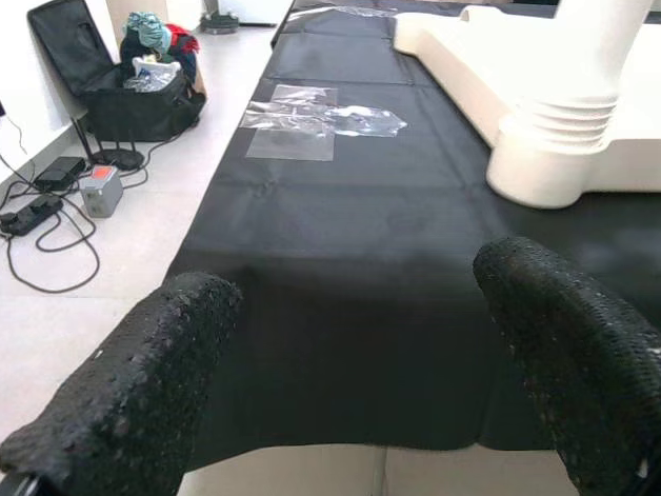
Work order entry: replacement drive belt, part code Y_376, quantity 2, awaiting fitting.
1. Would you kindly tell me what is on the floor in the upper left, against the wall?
An open black suitcase
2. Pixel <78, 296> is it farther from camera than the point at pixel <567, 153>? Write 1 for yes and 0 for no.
1
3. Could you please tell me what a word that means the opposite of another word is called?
An antonym
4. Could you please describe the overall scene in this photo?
Two dark, textured gripper fingers reach in over a long surface covered in black material, with clear plastic pieces and a large cream-coloured object lying on it. To the left, on a pale floor, there are cables, small boxes and an open black case with fabric piled in it.
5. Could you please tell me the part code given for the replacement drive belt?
Y_376
